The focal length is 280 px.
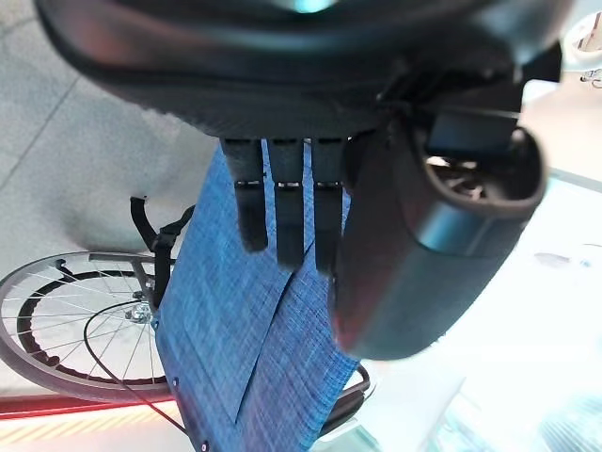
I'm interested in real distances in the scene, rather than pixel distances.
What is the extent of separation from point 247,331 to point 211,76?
419 millimetres

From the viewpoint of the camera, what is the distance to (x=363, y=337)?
0.222 feet

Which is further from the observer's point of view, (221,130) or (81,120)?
(81,120)

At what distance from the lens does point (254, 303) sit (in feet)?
1.382

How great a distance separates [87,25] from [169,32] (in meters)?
0.012

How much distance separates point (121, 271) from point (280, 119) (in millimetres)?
902

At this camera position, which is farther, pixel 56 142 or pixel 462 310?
pixel 56 142

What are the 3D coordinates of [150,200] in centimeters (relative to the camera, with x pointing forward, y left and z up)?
(76.2, 43.7, 9.6)

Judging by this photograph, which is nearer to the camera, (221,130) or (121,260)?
(221,130)

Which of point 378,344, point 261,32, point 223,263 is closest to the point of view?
point 261,32

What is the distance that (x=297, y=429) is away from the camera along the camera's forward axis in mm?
331

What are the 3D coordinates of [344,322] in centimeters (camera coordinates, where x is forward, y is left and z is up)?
(7.3, -0.8, -2.2)

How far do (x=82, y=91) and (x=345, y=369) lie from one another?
2.350 feet

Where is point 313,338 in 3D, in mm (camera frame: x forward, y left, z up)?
(334, 1, -120)

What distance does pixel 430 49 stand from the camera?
0.043 metres

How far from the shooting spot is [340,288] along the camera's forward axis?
72 millimetres

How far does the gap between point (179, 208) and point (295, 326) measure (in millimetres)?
621

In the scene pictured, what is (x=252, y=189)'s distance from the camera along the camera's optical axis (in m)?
0.138

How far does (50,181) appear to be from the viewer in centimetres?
61.6

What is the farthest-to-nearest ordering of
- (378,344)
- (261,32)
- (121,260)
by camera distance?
(121,260), (378,344), (261,32)

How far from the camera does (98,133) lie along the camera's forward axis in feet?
2.043

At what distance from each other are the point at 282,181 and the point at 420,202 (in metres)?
0.101

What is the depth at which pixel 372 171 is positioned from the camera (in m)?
0.062
